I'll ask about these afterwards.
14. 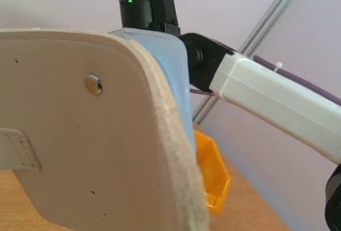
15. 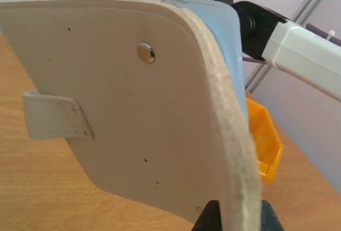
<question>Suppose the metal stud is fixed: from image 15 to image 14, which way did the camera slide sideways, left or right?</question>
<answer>Right</answer>
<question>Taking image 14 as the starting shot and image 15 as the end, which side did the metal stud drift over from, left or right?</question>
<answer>Left</answer>
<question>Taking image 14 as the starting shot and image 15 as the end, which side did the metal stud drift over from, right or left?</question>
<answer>Left</answer>
